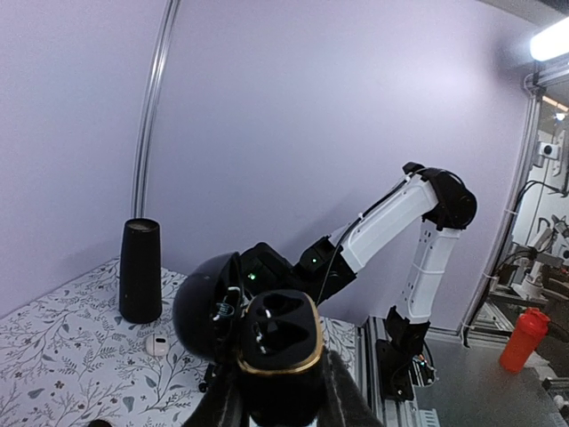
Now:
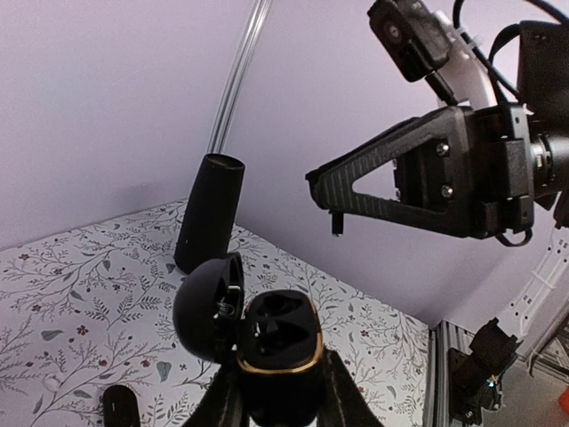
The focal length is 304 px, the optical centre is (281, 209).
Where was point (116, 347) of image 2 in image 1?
[89, 392]
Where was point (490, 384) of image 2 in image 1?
[421, 363]
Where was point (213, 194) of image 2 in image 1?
[138, 254]
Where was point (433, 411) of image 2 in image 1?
[367, 397]
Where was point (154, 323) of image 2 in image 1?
[114, 368]
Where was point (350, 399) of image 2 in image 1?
on the gripper
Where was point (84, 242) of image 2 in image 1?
[42, 312]
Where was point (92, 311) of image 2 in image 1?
[63, 368]
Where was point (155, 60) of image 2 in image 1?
[70, 142]
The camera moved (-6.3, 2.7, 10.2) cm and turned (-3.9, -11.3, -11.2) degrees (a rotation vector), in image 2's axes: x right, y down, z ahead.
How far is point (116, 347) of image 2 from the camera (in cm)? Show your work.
Same point in image 1: (89, 392)
Lens distortion: too large to triangulate
Depth by eye: about 32.8 cm
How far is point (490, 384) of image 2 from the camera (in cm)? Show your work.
Same point in image 1: (421, 363)
Lens distortion: too large to triangulate
Depth by eye: about 44.3 cm
